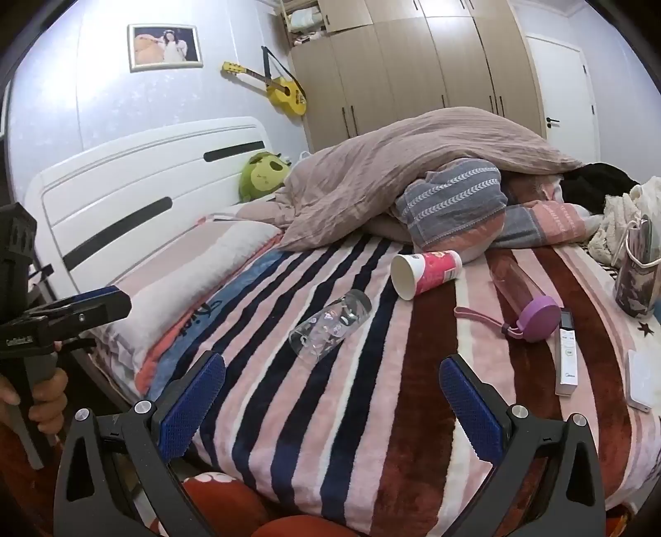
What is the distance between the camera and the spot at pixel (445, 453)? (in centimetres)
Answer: 20.5
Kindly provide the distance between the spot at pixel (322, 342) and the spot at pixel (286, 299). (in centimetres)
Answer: 16.3
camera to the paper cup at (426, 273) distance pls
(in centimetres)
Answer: 40.8
